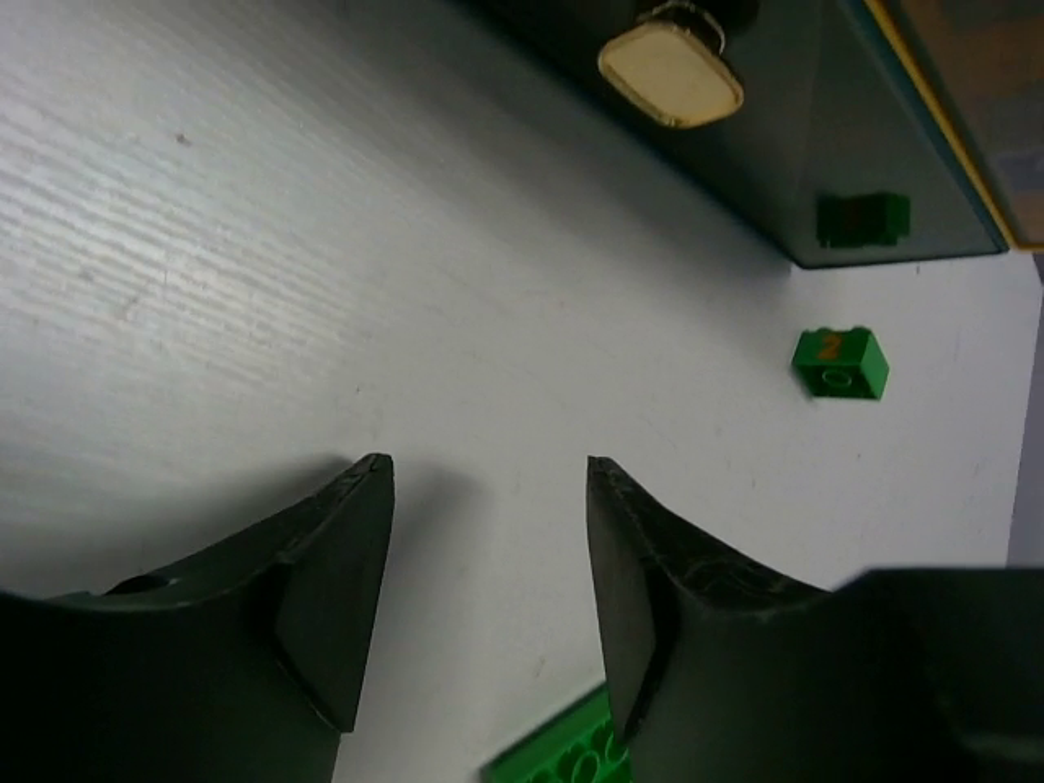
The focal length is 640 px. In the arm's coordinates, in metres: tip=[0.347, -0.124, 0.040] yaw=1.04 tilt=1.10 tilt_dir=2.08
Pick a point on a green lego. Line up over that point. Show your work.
Green lego: at (836, 362)
Where the gripper would land: (419, 461)
Offset right in the image ≈ 0.210 m
Offset up in the image ≈ 0.031 m
Image right, in the arm's axes = (cos(yaw), sin(yaw)) = (cos(1.04), sin(1.04)) = (0.506, 0.862)
Image up, in the arm's axes = (-sin(yaw), cos(yaw)) = (-0.862, 0.506)
Move = offset right × image right + offset up × image up = 0.210 × (0.506, 0.862) + 0.031 × (-0.862, 0.506) = (0.080, 0.197) m
Target = tip + move = (0.347, -0.124) + (0.080, 0.197) = (0.427, 0.073) m
Length of the move = √(0.080² + 0.197²) = 0.213 m
Lined up already (within 0.02 m)? 0.213 ≥ 0.02, so no
